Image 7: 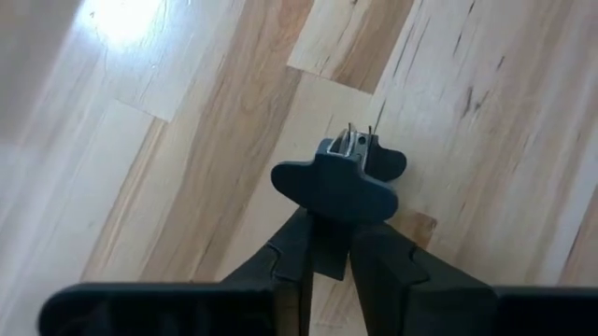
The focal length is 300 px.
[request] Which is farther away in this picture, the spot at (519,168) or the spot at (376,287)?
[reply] The spot at (519,168)
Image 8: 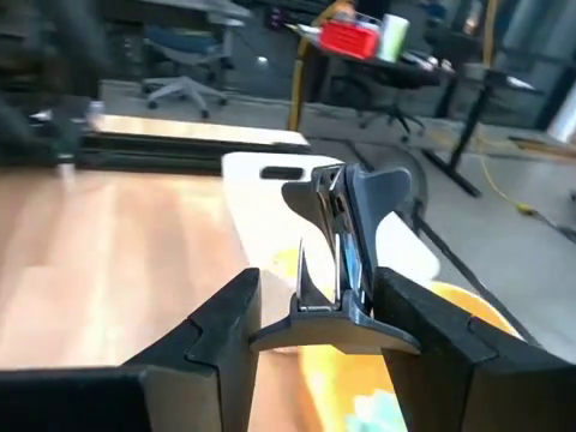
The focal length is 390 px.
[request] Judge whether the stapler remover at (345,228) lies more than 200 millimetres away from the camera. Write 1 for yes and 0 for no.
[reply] 0
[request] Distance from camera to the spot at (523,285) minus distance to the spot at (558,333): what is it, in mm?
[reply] 277 millimetres
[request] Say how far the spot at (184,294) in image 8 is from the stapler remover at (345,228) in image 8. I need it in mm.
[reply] 262 millimetres
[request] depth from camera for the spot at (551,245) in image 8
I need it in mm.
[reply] 2415 millimetres
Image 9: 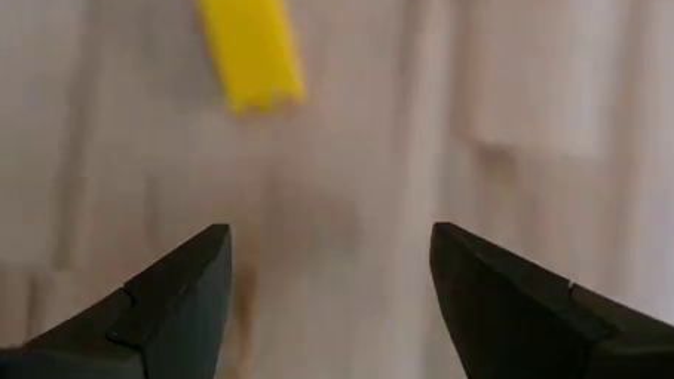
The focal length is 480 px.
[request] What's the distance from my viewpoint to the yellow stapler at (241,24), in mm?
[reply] 103 millimetres
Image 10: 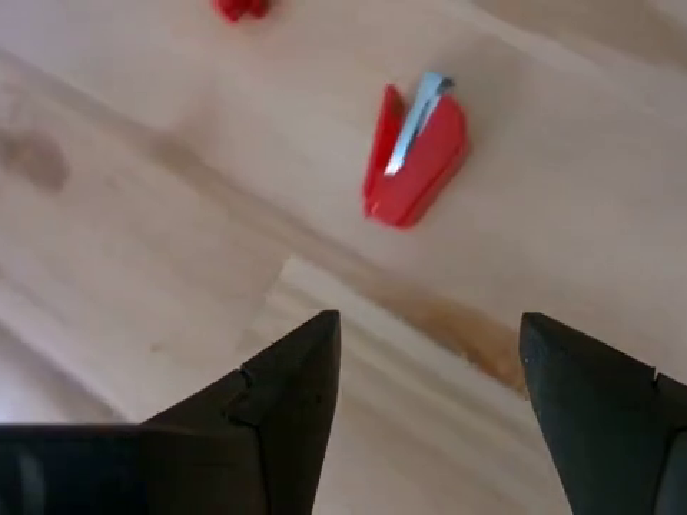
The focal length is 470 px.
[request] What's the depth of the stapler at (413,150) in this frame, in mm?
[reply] 127 millimetres
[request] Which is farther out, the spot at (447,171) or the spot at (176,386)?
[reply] The spot at (176,386)
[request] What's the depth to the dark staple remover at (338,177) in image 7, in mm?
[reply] 87 millimetres
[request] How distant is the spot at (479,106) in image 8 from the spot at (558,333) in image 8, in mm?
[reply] 1688 millimetres
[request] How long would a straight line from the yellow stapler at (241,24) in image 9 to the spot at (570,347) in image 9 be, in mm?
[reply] 85 millimetres
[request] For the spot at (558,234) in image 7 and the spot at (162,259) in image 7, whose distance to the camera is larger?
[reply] The spot at (162,259) in image 7
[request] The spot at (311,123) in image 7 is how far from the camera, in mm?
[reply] 136 millimetres
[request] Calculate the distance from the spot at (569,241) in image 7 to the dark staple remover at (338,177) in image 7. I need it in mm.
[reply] 91 millimetres
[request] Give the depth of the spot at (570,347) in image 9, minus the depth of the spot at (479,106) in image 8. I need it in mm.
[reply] -2689 millimetres
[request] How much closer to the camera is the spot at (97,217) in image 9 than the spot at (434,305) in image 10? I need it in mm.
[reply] 29 millimetres
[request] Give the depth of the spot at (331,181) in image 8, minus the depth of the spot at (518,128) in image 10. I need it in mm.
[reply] -32 millimetres
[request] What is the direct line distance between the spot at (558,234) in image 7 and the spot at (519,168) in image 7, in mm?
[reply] 27 millimetres
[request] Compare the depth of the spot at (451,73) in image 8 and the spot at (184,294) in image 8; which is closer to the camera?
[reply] The spot at (184,294) in image 8
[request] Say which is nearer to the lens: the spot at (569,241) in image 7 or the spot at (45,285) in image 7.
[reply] The spot at (569,241) in image 7
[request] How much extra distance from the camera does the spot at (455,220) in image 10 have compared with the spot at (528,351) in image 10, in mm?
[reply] 42 millimetres
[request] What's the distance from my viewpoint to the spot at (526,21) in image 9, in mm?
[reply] 136 millimetres
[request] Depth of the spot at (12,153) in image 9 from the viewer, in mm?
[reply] 110 millimetres
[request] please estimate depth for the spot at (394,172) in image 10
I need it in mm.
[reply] 129 millimetres
